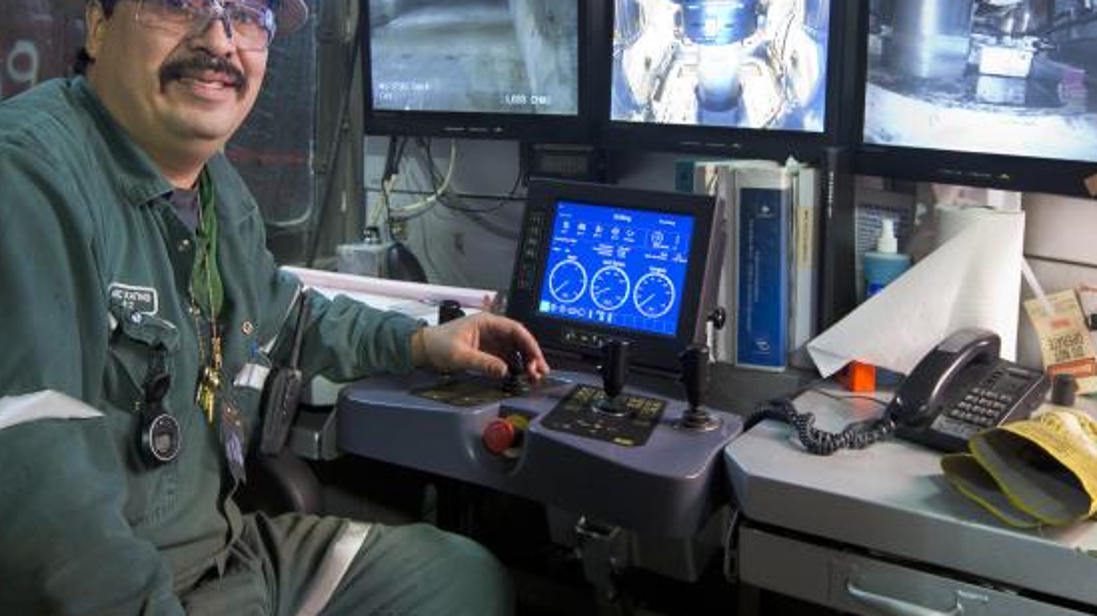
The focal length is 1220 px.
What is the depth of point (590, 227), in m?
1.689
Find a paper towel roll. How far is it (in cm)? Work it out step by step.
Location: (936, 299)
Edges: (820, 371), (1020, 247)
Size in the image = √((1020 - 820)² + (371 - 247)²) = 235 px
Real size ≈ 30.7 cm
Distance from the camera = focal length · real size / size in the image = 1220 · 30.7 / 235 = 159.4 cm
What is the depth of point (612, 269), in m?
1.657
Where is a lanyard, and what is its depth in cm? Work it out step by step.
Location: (208, 299)
Edges: (202, 171), (210, 421)
Size in the image = √((210 - 202)² + (421 - 171)²) = 250 px
Real size ≈ 29.9 cm
Distance from the camera = focal length · real size / size in the image = 1220 · 29.9 / 250 = 145.9 cm
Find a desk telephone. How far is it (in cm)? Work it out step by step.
Location: (934, 401)
Edges: (756, 419), (1040, 373)
Size in the image = √((1040 - 756)² + (419 - 373)²) = 288 px
Real size ≈ 33.7 cm
Distance from the camera = focal length · real size / size in the image = 1220 · 33.7 / 288 = 142.8 cm
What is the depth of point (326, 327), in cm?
166.7
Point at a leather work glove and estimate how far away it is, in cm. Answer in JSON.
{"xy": [1070, 473], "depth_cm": 122.2}
